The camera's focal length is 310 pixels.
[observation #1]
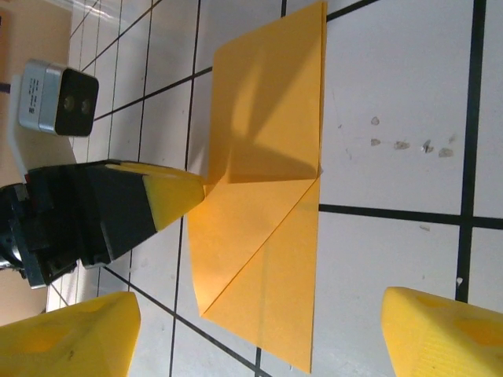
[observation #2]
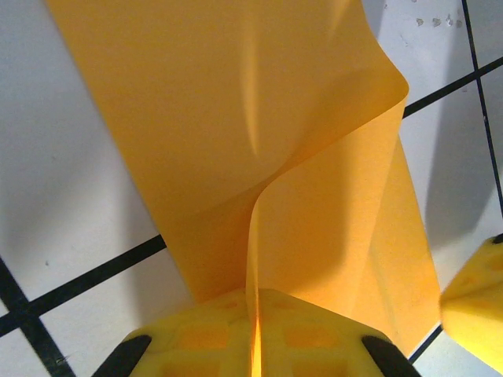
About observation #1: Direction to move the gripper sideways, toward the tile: right.
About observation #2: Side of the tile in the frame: left.
